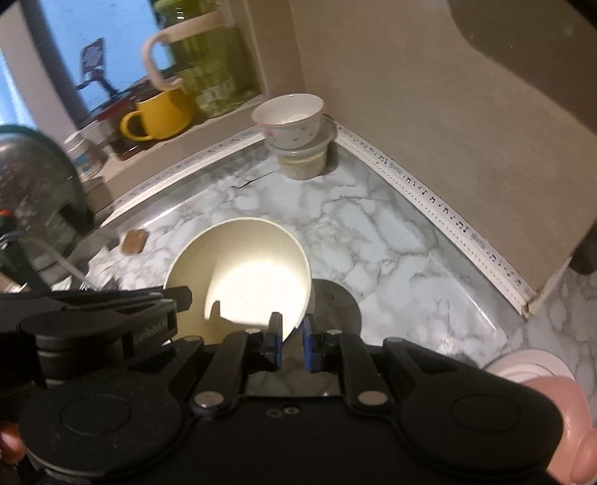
Where along the depth axis is the point at [311, 181], counting from the camera?
18.9 inches

Which lies at the greater depth: the point at [223, 326] or the point at [125, 197]?
the point at [125, 197]

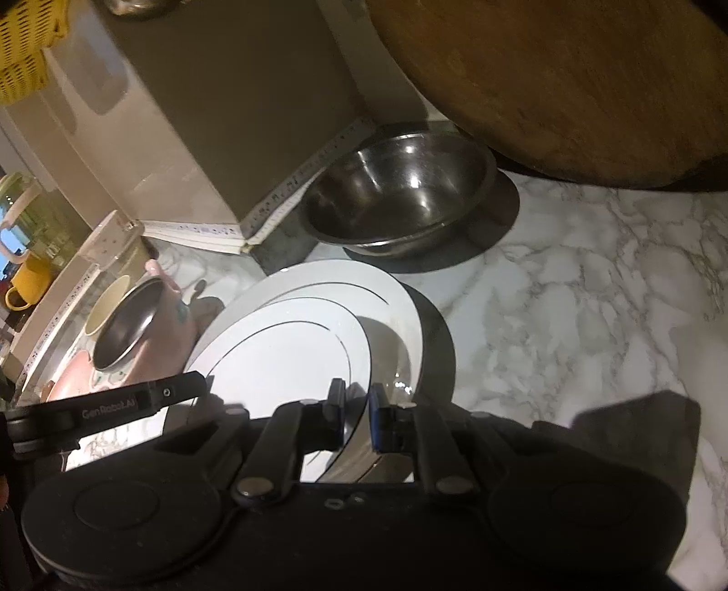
Where along the depth axis is the point at [588, 357], counting from the camera?
7.2 inches

Which lies at the greater depth: the point at [576, 423] or the point at [585, 272]?
the point at [585, 272]

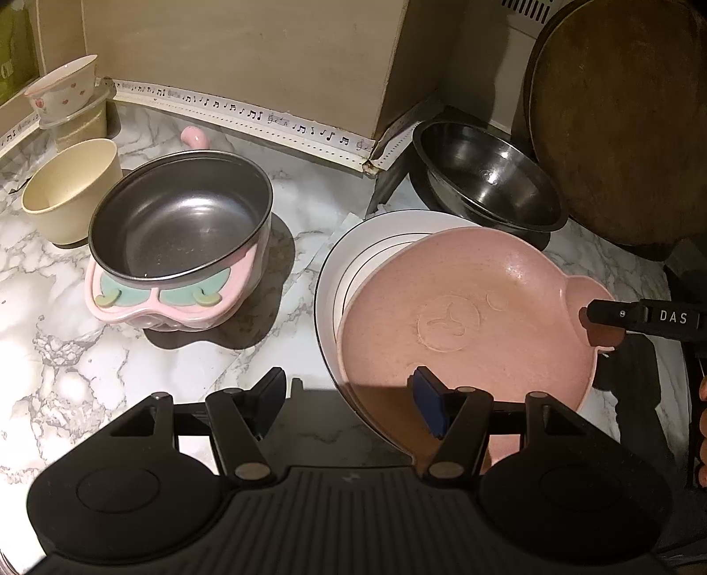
Where along the depth axis is the point at [417, 136], counting from the camera?
12.4 inches

Which lies at the greater depth: the point at [351, 144] or the point at [114, 225]?
the point at [351, 144]

